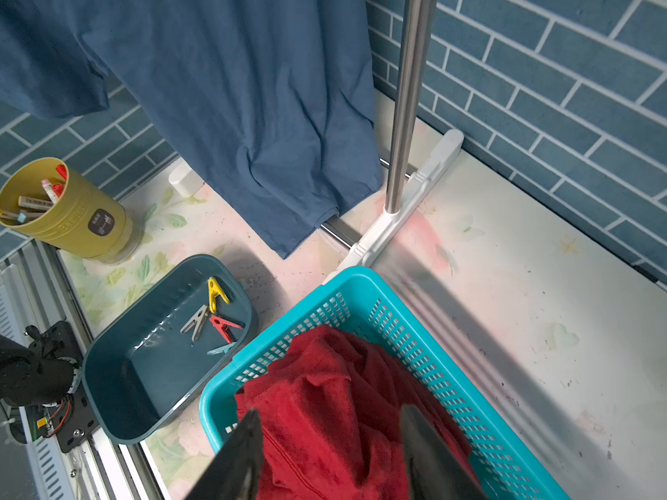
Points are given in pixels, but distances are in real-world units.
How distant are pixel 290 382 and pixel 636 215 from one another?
50.1cm

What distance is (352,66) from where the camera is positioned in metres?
0.476

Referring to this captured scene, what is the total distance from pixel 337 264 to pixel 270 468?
0.282 meters

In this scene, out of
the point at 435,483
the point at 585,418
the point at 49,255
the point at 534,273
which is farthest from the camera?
the point at 49,255

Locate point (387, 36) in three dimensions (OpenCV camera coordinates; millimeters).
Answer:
(97, -360, 525)

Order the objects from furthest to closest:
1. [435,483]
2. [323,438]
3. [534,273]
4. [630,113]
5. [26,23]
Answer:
[534,273] > [630,113] > [26,23] > [323,438] > [435,483]

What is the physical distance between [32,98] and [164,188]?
0.264 metres

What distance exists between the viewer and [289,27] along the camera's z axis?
0.401 metres

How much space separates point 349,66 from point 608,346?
0.547 m

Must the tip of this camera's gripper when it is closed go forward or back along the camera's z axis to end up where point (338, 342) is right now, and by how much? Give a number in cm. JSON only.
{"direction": "forward", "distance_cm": 26.2}

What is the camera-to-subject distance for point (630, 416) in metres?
0.366

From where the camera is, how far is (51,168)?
429 millimetres

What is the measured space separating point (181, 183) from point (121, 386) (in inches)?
13.29

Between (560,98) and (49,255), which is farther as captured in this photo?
(49,255)

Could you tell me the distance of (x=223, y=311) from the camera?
46.4 cm

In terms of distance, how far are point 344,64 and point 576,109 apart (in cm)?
33.1

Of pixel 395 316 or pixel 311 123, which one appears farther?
pixel 311 123

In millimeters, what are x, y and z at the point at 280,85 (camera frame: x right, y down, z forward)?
(-86, -246, 457)

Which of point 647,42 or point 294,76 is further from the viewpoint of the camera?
point 294,76

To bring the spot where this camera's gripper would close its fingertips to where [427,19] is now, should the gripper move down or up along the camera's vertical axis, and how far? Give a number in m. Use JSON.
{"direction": "up", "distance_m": 0.207}

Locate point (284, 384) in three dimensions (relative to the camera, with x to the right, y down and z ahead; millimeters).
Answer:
(-49, 126, 277)

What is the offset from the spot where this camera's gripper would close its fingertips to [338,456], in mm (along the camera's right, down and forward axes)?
(6, 109, 138)

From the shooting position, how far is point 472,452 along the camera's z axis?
35.3 cm

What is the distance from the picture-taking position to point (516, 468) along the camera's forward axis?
28.5cm

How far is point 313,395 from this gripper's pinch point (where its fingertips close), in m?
0.193

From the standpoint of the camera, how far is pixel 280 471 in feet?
0.814

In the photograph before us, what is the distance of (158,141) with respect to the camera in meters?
0.608
